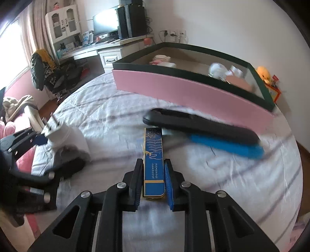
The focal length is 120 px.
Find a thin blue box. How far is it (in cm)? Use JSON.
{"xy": [154, 155], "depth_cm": 11.7}
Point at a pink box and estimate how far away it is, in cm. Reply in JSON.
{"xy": [184, 91], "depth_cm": 15.9}
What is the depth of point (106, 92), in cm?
21.8
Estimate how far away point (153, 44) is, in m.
1.06
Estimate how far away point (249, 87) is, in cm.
11.9
